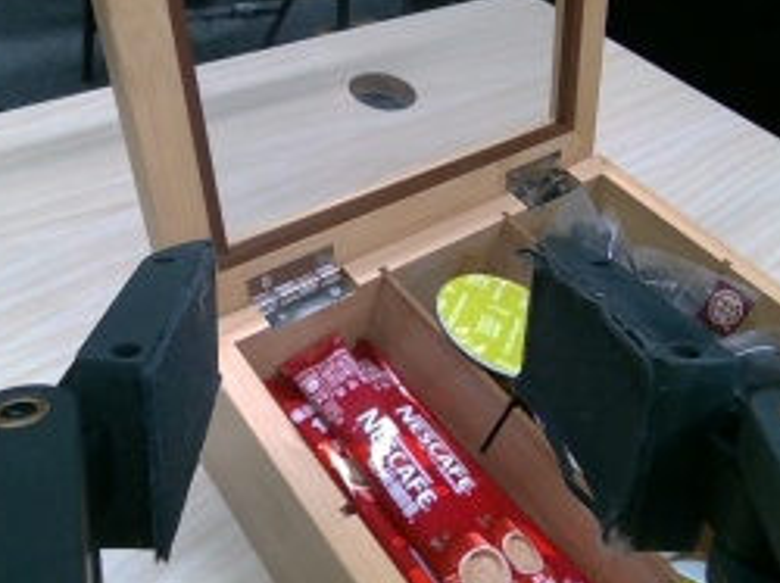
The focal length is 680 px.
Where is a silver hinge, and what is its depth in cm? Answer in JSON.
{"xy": [307, 285], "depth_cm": 25.2}
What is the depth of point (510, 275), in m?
0.296
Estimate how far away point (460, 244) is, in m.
0.282
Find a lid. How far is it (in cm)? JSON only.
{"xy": [326, 141], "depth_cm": 25.0}
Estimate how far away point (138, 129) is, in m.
0.199
